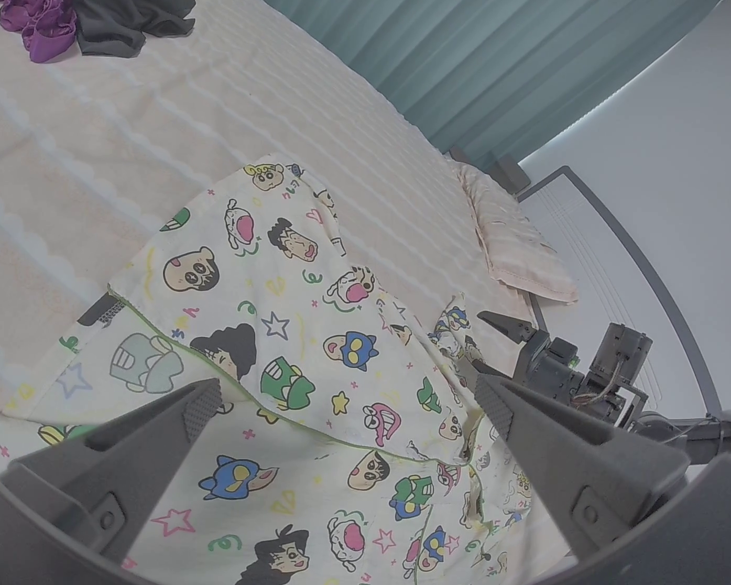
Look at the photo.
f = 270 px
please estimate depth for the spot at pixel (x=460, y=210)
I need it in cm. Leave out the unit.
83.8
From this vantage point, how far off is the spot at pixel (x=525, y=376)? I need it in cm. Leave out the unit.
31.8
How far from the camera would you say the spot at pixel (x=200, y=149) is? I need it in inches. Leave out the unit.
9.7
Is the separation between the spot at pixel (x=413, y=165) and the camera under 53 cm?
no
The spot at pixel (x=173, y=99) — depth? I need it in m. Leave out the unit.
0.237
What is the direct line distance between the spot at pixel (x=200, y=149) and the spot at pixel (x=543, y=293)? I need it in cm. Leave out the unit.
100.9
